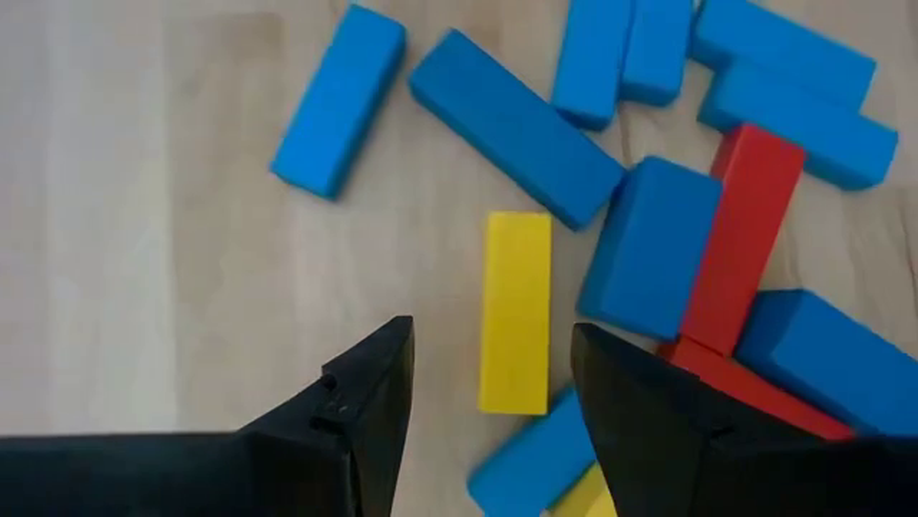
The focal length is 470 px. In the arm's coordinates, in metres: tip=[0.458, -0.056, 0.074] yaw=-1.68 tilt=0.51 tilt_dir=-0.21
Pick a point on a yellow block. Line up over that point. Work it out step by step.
Yellow block: at (515, 312)
Spot straight below the gripper: (482, 342)
Error right in the image ≈ 0.013 m
Error up in the image ≈ 0.010 m
Image right, in the arm's axes = (cos(yaw), sin(yaw)) = (cos(-1.68), sin(-1.68)) = (-0.109, -0.994)
Image up, in the arm's axes = (-sin(yaw), cos(yaw)) = (0.994, -0.109)
Move = error right × image right + error up × image up = 0.013 × (-0.109, -0.994) + 0.010 × (0.994, -0.109) = (0.009, -0.014) m
Goal = tip + move = (0.458, -0.056) + (0.009, -0.014) = (0.467, -0.070) m
Distance to move = √(0.009² + (-0.014)²) = 0.017 m
Already lined up (within 0.02 m)? 0.017 < 0.02, so yes
